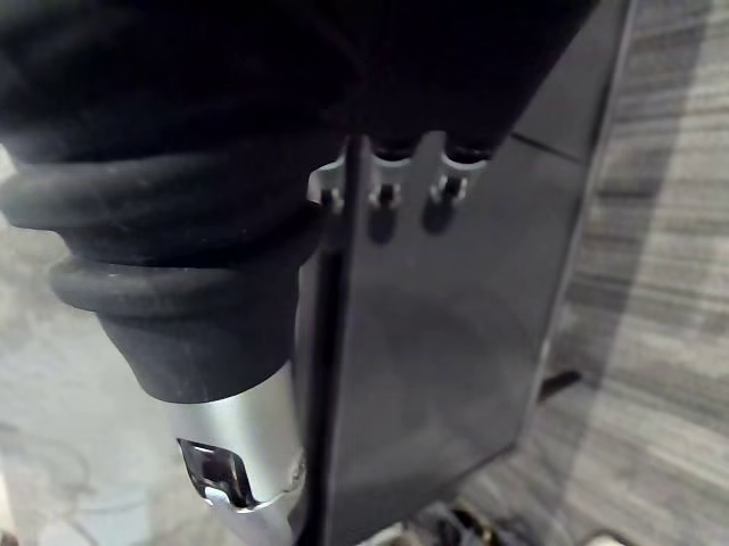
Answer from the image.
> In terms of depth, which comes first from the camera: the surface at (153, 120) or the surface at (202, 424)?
the surface at (153, 120)
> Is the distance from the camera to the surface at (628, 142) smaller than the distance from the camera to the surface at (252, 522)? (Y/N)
N
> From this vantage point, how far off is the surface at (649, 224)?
roughly 49.6 centimeters
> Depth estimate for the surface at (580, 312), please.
roughly 58.3 centimeters
